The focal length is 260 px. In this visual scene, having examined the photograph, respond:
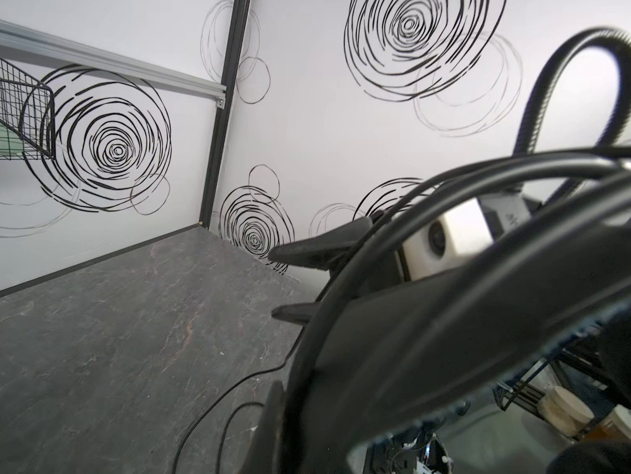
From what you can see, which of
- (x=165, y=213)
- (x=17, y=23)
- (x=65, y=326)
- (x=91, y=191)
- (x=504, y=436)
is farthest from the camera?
(x=165, y=213)

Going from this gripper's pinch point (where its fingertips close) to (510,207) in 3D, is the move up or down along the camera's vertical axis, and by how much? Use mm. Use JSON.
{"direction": "up", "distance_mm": 65}

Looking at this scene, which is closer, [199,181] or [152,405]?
[152,405]

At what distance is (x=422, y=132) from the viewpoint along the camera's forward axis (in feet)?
2.158

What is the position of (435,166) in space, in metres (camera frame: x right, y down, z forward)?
(0.287, -0.159, 0.666)

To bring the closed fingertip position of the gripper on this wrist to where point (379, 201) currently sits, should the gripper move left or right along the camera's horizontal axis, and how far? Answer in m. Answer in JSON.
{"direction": "right", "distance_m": 0.177}

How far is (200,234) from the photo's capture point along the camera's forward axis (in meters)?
0.863

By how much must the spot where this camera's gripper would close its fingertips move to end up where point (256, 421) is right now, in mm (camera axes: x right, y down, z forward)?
(-95, 247, 355)

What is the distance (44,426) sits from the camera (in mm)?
333

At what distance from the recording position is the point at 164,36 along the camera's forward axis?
57.7cm

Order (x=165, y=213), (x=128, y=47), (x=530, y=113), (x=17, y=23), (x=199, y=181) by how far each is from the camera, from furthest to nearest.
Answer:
(x=199, y=181)
(x=165, y=213)
(x=128, y=47)
(x=17, y=23)
(x=530, y=113)

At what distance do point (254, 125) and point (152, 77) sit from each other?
298 millimetres

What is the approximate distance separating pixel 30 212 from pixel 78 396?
1.172ft

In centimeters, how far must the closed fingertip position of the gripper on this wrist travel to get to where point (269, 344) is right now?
54.0

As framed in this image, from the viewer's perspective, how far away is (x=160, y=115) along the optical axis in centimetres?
65.1

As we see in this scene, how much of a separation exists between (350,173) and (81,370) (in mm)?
693

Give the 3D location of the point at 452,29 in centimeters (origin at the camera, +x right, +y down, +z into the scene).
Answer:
(28.9, -41.2, 59.2)

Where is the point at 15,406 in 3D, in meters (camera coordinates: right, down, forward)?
(-0.425, 0.223, 0.337)

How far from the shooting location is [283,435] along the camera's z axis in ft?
0.228

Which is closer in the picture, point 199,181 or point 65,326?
point 65,326

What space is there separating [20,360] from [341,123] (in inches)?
30.90

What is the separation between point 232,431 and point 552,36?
888 millimetres

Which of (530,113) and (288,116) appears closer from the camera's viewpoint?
(530,113)

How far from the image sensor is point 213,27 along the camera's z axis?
68.2cm

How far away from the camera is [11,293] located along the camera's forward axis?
0.479 metres

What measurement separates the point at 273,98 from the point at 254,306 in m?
0.553

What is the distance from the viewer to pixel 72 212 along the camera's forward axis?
0.551 m
